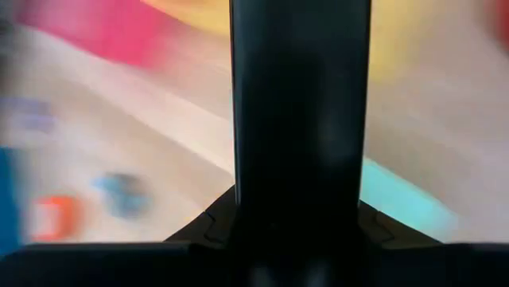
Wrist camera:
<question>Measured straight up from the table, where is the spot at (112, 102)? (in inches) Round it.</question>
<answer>0 inches</answer>
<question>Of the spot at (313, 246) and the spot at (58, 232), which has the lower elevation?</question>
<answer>the spot at (58, 232)</answer>
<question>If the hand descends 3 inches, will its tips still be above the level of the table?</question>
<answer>yes</answer>
